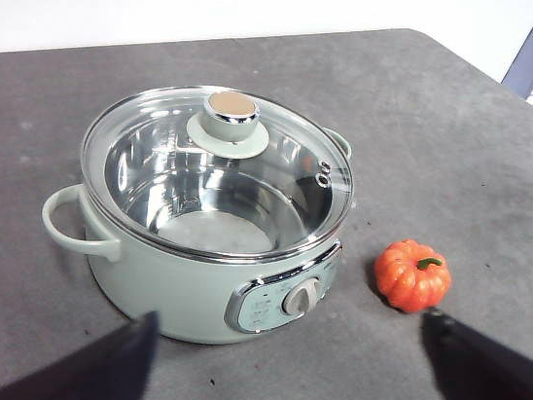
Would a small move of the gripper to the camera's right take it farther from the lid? Yes
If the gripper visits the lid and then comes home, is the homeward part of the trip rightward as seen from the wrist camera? Yes
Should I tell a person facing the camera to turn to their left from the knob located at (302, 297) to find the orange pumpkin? Yes
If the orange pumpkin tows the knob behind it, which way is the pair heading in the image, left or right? Right
